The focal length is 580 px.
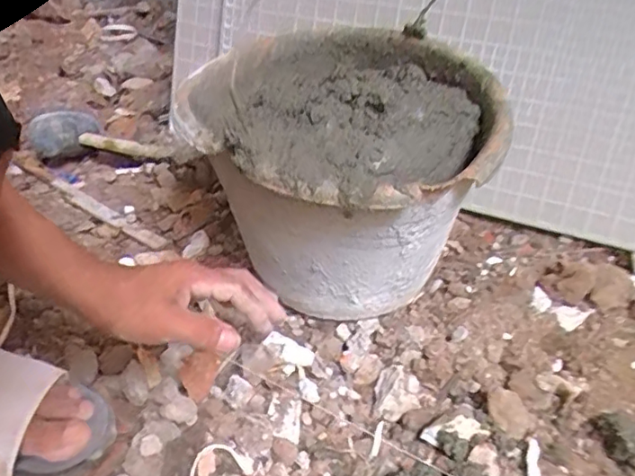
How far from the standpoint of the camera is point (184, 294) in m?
0.41

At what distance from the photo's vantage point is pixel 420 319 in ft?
1.86

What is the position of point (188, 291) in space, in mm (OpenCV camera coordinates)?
(-92, 38, 415)

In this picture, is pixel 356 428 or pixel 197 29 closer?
pixel 356 428

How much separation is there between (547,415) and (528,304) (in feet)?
0.34

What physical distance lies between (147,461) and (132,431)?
3.5cm

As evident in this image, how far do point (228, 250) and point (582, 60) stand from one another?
1.375 feet

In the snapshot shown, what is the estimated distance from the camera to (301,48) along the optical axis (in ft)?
1.99

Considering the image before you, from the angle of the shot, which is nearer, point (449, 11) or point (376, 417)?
point (376, 417)

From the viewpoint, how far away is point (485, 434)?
46.3 cm

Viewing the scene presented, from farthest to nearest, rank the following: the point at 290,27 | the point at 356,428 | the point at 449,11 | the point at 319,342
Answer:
the point at 290,27 > the point at 449,11 > the point at 319,342 > the point at 356,428

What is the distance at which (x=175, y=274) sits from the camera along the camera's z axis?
416mm

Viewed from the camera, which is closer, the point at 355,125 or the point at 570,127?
the point at 355,125

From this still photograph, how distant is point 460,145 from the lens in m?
0.49

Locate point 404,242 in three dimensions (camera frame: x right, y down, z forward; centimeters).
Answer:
(6.9, 0.3, 46.6)

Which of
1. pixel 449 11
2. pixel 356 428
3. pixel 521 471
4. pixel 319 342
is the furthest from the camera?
pixel 449 11

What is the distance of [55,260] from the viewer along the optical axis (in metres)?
0.41

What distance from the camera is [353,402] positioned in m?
0.53

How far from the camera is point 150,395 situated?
0.53 m

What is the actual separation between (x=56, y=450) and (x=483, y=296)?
396 millimetres

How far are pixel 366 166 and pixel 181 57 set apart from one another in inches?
17.18

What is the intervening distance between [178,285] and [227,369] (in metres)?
0.17

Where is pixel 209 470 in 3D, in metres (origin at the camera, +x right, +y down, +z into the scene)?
(-0.091, 0.194, 0.488)
